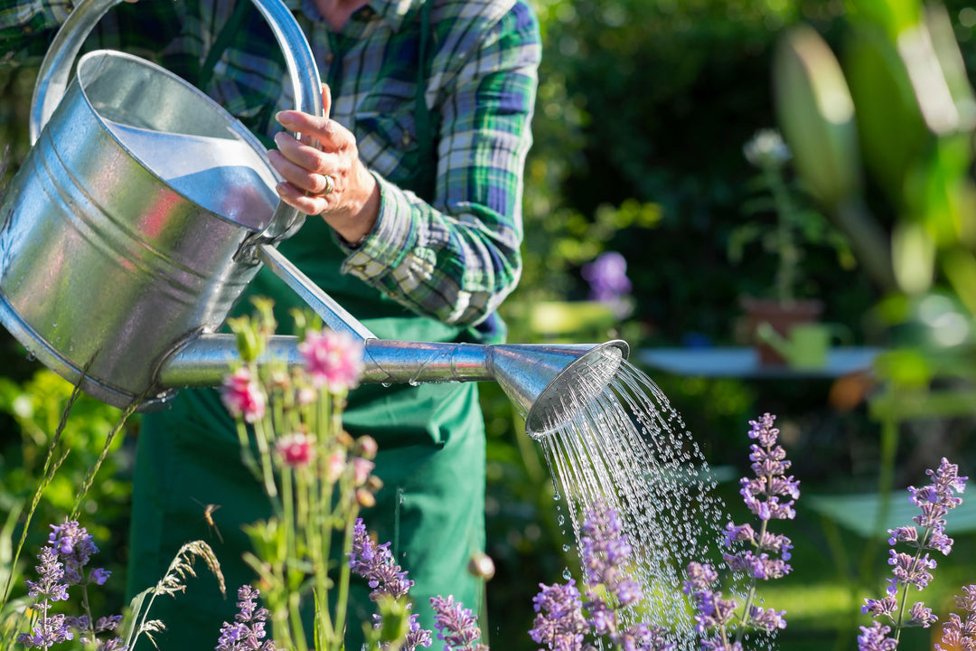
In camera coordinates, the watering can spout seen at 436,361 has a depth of 129.9 cm.
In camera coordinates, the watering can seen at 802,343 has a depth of 276.8 cm.
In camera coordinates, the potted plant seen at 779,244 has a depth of 331.2 cm.
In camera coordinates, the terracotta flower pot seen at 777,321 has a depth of 304.2 cm.
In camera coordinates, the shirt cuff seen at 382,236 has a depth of 142.7 cm.
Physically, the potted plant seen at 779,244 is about 53.1 cm in length.
